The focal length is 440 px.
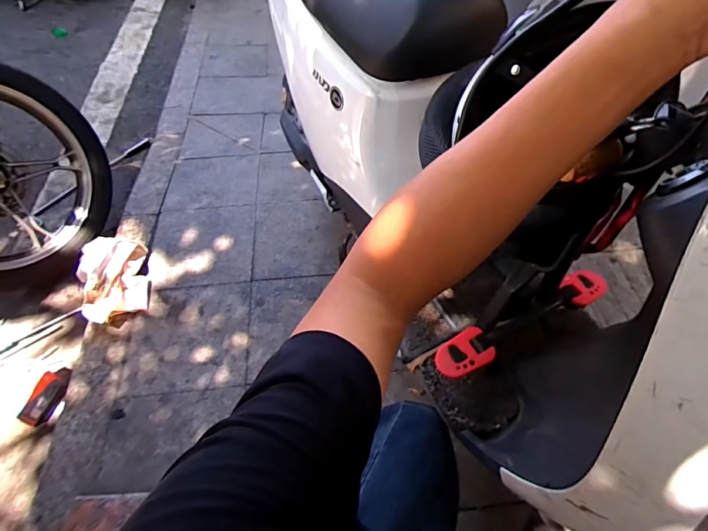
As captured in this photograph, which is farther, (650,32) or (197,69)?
(197,69)

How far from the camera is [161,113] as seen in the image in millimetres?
1718

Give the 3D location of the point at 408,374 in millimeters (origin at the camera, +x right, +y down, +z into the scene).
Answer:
(126, 253, 1013)

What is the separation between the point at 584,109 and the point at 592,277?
0.614m

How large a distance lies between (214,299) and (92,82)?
1278mm

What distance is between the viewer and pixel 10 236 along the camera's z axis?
1.275 metres

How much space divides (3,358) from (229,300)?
545 millimetres

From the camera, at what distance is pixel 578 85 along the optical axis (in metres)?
0.238

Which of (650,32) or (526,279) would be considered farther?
(526,279)

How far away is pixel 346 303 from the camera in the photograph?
0.321 meters

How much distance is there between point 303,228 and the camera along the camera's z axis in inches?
51.37

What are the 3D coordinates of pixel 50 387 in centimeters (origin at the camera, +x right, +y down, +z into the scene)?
(-69.8, 27.9, 100.5)

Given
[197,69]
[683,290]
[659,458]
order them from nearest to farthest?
[683,290], [659,458], [197,69]

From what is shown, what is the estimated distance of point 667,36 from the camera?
213 mm

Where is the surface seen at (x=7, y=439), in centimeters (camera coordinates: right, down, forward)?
(-77.0, 38.6, 97.0)

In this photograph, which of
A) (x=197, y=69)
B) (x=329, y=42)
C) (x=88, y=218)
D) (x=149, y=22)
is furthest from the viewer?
(x=149, y=22)

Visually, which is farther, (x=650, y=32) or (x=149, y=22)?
(x=149, y=22)

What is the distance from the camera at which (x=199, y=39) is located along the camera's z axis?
2.015 meters

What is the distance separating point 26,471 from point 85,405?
16.7 centimetres

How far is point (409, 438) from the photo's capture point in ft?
2.182

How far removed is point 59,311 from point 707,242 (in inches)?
54.92

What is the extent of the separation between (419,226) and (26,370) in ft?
3.884

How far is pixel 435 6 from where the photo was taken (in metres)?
0.593
